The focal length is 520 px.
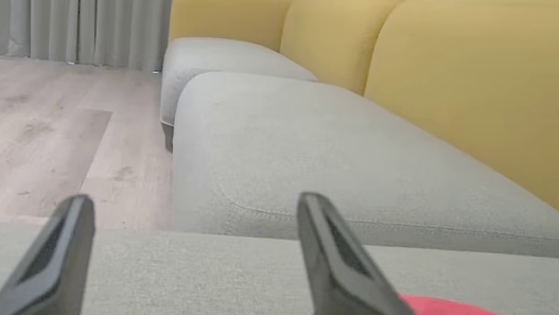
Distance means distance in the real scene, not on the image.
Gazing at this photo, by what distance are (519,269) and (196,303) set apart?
1.061 feet

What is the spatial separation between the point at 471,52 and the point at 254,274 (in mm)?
980

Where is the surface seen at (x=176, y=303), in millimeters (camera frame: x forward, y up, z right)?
(343, -99, -69)

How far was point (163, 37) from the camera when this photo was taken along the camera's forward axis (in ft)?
11.82

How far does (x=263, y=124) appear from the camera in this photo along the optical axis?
0.96 m

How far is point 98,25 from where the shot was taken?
3.48 meters

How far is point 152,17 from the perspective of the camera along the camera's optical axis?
139.87 inches

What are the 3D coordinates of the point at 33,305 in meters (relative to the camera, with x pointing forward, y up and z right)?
(0.071, -0.022, -0.036)

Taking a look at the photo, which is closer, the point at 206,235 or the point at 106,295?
the point at 106,295

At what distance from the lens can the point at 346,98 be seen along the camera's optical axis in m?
1.43

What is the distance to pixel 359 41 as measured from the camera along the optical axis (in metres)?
1.82

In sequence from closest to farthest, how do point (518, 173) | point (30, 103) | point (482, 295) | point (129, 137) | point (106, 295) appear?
point (106, 295) < point (482, 295) < point (518, 173) < point (129, 137) < point (30, 103)

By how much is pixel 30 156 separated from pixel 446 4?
1305mm

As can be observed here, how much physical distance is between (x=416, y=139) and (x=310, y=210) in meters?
0.98

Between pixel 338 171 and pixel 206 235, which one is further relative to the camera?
pixel 338 171

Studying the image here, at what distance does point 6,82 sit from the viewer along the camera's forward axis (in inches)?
101.62

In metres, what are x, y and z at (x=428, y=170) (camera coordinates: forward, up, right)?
(0.846, -0.020, 0.224)

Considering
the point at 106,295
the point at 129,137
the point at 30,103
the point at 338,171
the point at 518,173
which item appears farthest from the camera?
the point at 30,103

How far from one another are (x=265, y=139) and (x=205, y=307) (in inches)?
21.45

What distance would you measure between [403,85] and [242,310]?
1.25 m

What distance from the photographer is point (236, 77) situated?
1484 mm

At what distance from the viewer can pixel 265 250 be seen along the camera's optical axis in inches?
18.47
